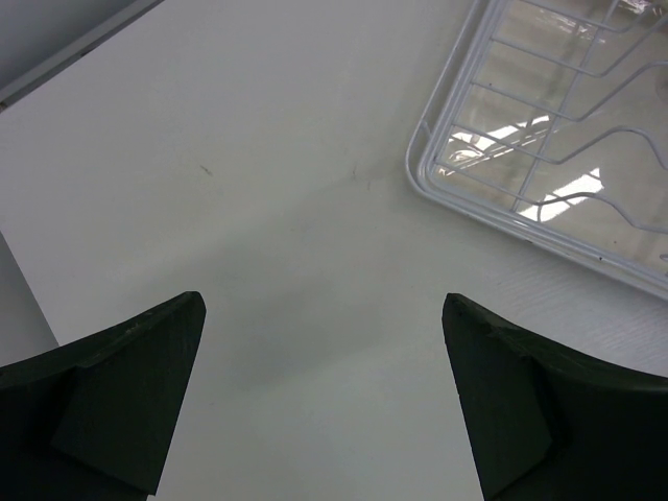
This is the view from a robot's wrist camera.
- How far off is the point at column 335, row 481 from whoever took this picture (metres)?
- ~0.379 m
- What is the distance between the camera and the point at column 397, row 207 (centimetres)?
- ~34.3 cm
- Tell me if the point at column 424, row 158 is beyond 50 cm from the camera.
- no
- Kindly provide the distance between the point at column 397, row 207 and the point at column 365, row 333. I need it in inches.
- ~4.5 in
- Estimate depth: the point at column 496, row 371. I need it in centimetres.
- ~9.9 cm
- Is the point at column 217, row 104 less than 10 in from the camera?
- no
